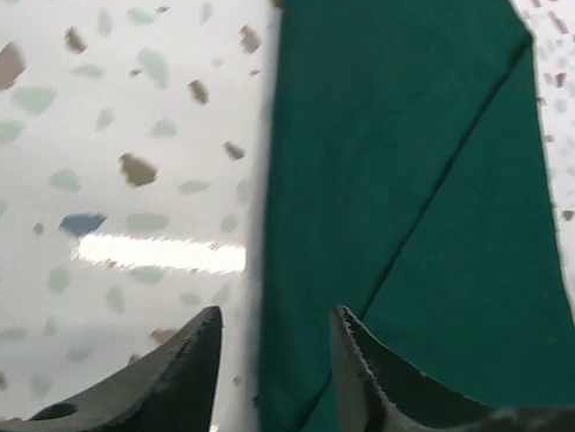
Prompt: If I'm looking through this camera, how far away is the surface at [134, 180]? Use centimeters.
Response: About 23.8 cm from the camera.

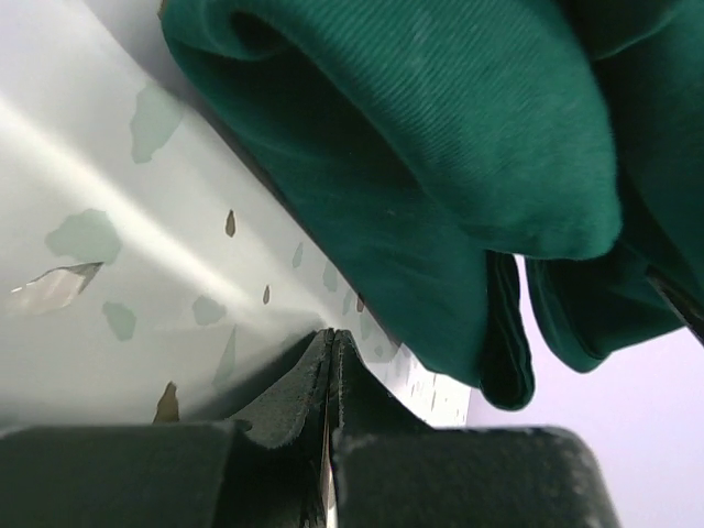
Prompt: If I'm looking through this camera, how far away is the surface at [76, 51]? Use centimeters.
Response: About 6.4 cm from the camera.

